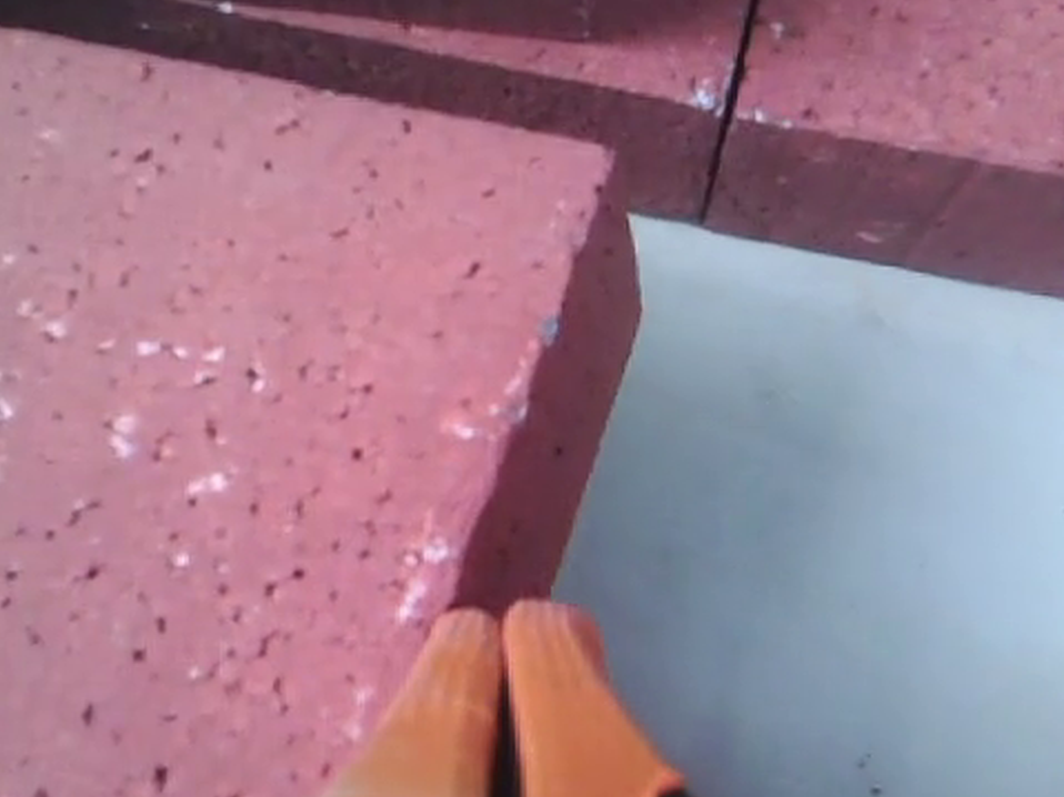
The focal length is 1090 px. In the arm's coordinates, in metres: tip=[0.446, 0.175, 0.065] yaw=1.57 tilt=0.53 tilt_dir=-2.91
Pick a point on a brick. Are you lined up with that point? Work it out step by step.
Brick: at (94, 349)
Going straight down, the gripper lands at: (560, 638)
Offset right in the image ~ -0.052 m
Offset up in the image ~ 0.039 m
Image right, in the arm's axes = (cos(yaw), sin(yaw)) = (cos(1.57), sin(1.57)) = (0.001, 1.000)
Image up, in the arm's axes = (-sin(yaw), cos(yaw)) = (-1.000, 0.001)
Move = offset right * image right + offset up * image up = -0.052 * (0.001, 1.000) + 0.039 * (-1.000, 0.001) = (-0.039, -0.052) m
Goal = tip + move = (0.446, 0.175) + (-0.039, -0.052) = (0.407, 0.123) m
Length of the move = sqrt((-0.039)**2 + (-0.052)**2) = 0.065 m
Lined up (within 0.02 m)? 0.065 >= 0.02, so no
